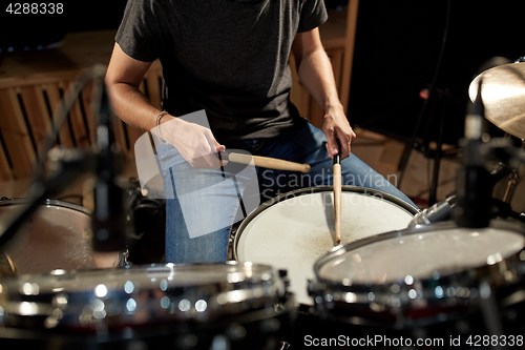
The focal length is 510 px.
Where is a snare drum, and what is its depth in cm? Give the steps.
Pixel: (313, 228)
Endpoints: (233, 251), (410, 205)
Span in pixels = √((410 - 233)² + (251 - 205)²) = 183 px
Physical span ≈ 33.9 cm
Depth = focal length × physical span / span in pixels = 510 × 33.9 / 183 = 94.5 cm
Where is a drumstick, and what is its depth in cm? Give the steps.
Pixel: (337, 198)
Endpoints: (337, 153), (337, 243)
Span in pixels = 243 - 153 = 90 px
Physical span ≈ 17.2 cm
Depth = focal length × physical span / span in pixels = 510 × 17.2 / 90 = 97.5 cm
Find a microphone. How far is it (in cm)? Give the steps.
Pixel: (108, 186)
Endpoints: (102, 81), (110, 249)
Span in pixels = √((110 - 102)² + (249 - 81)²) = 168 px
Physical span ≈ 20.3 cm
Depth = focal length × physical span / span in pixels = 510 × 20.3 / 168 = 61.6 cm
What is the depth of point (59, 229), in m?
0.979
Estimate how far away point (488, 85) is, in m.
1.087
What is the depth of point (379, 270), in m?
0.731
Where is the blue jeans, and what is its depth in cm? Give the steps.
Pixel: (225, 189)
Endpoints: (166, 217), (355, 156)
Span in pixels = √((355 - 166)² + (217 - 156)²) = 199 px
Physical span ≈ 42.7 cm
Depth = focal length × physical span / span in pixels = 510 × 42.7 / 199 = 109.4 cm
